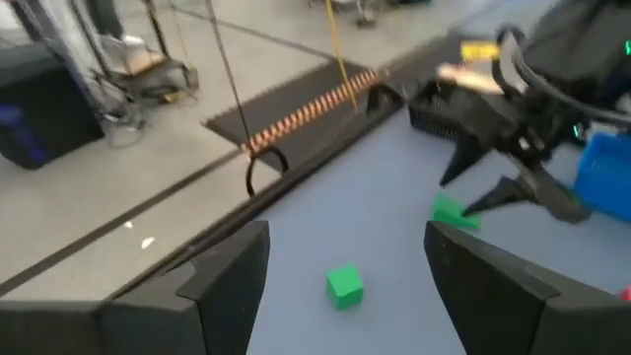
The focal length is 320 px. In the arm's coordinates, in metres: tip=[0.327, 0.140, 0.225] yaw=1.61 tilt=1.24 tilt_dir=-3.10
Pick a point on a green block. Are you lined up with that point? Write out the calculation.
Green block: at (345, 285)
Where the gripper would land if lowered straight down: below the image
Offset right in the image ~ 0.016 m
Offset up in the image ~ 0.106 m
Image right, in the arm's axes = (cos(yaw), sin(yaw)) = (cos(1.61), sin(1.61)) = (-0.039, 0.999)
Image up, in the arm's axes = (-sin(yaw), cos(yaw)) = (-0.999, -0.039)
Move = offset right * image right + offset up * image up = 0.016 * (-0.039, 0.999) + 0.106 * (-0.999, -0.039) = (-0.107, 0.012) m
Goal = tip + move = (0.327, 0.140) + (-0.107, 0.012) = (0.220, 0.152) m
Length of the move = sqrt((-0.107)**2 + 0.012**2) = 0.108 m
Lined up (within 0.02 m)? 0.108 >= 0.02, so no
